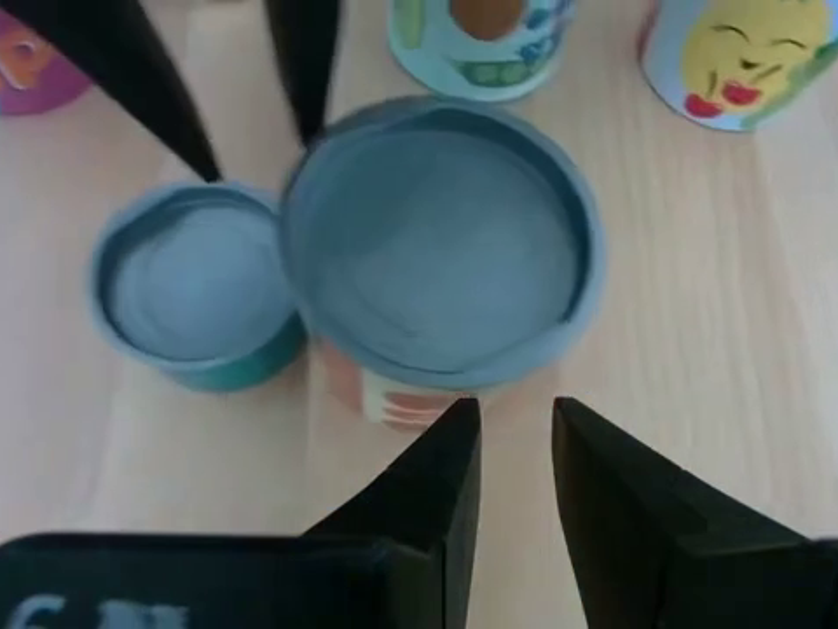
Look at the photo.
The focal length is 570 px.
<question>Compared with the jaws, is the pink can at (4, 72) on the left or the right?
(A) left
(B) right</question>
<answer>A</answer>
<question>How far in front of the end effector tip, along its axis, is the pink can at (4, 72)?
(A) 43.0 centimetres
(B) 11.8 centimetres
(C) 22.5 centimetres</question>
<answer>B</answer>
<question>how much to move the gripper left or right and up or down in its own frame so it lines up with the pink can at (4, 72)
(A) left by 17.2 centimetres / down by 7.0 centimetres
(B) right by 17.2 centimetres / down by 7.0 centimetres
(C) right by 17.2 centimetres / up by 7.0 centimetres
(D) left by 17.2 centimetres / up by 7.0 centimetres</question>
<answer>D</answer>
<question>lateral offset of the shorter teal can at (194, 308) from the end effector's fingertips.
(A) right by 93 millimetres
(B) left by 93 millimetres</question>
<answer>B</answer>
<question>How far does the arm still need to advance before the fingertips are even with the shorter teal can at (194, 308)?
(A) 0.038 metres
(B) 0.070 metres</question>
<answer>B</answer>
